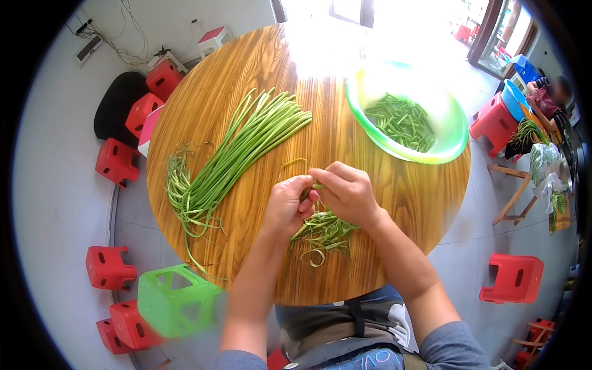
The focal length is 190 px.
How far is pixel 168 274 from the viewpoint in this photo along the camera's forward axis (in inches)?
33.02

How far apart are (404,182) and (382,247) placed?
0.17m

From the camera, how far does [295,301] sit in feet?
1.06

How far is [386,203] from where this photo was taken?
358 mm

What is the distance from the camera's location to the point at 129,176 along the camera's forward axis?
1.10 m

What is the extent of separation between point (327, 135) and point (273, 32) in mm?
622

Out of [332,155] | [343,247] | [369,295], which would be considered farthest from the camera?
[369,295]

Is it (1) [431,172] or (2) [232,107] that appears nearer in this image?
(1) [431,172]

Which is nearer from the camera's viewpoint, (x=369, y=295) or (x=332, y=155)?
(x=332, y=155)

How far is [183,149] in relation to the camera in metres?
0.47

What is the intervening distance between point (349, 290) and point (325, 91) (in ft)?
1.57

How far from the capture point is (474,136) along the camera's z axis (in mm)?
1091

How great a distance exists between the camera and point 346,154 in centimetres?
39.8

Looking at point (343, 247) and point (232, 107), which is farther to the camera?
point (232, 107)

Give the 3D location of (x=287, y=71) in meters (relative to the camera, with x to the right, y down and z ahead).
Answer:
(-0.041, -0.367, 0.499)

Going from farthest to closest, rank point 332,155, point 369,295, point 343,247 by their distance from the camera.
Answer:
point 369,295 > point 332,155 > point 343,247

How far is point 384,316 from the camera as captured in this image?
405 millimetres

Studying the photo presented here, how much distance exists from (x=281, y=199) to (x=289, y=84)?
1.232 feet

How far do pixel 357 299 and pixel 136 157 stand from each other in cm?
171.2

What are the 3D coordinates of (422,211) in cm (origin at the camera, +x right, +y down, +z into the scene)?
(25.9, 4.4, 34.1)

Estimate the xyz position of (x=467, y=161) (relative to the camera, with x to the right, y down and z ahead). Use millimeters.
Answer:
(445, -78, 357)

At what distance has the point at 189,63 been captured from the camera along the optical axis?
1.67 meters

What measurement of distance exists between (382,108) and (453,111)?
19.0cm
